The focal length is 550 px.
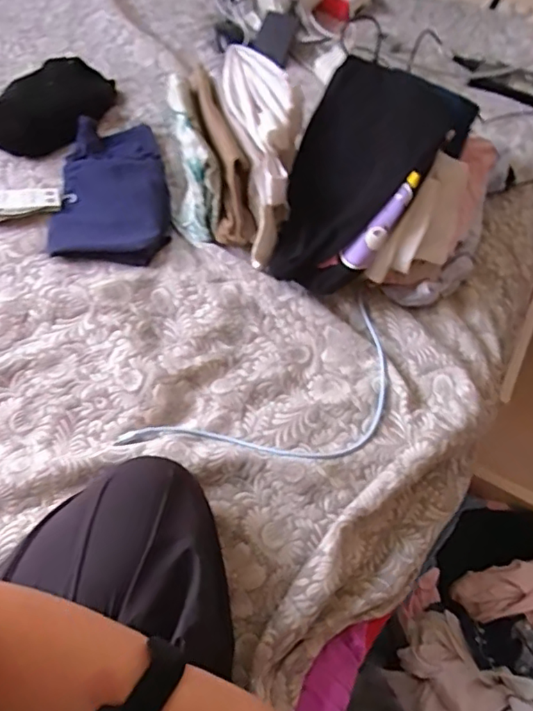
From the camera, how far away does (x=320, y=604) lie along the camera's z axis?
529 mm

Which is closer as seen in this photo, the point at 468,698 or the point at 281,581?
the point at 281,581

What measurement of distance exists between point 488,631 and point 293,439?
0.42 m

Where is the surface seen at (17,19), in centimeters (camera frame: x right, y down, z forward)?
(-50.3, -67.6, 111.1)

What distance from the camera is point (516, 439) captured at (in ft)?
4.79

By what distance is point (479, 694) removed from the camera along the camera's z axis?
28.32 inches

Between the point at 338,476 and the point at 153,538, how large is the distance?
0.24 meters

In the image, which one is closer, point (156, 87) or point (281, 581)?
point (281, 581)

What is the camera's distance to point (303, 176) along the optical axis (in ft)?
2.57

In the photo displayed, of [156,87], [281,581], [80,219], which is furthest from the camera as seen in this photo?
[156,87]

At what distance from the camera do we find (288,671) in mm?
536

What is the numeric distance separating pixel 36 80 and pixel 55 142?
0.338 feet

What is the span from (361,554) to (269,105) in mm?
560

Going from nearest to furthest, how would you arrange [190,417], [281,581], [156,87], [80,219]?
[281,581], [190,417], [80,219], [156,87]

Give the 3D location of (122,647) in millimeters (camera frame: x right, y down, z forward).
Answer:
(-85, 173, 330)

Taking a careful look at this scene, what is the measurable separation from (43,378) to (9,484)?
0.455ft

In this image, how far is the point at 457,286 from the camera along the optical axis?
2.644 feet

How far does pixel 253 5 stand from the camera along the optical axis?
3.773 ft

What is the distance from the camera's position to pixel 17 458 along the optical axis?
24.53 inches

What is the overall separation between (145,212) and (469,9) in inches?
35.33

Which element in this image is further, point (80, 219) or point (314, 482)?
point (80, 219)

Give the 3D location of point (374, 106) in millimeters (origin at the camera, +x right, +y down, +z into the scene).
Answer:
(142, -327, 725)

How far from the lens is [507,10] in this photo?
1.19m
